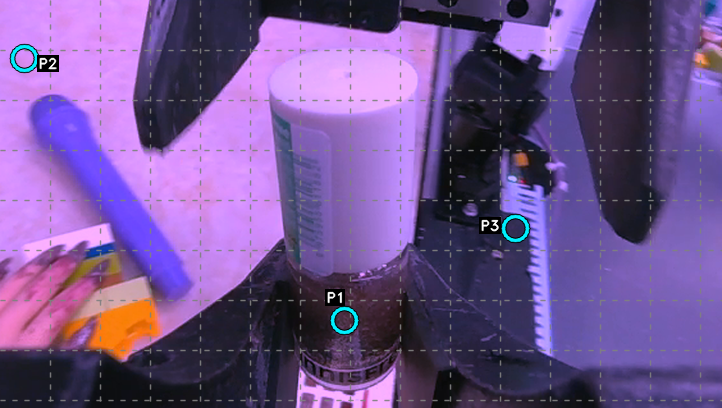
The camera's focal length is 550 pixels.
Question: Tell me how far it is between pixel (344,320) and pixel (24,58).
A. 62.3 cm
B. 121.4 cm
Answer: A. 62.3 cm

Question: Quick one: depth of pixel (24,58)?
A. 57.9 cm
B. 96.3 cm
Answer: A. 57.9 cm

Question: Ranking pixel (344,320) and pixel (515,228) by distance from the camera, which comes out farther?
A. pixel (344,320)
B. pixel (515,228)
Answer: B. pixel (515,228)

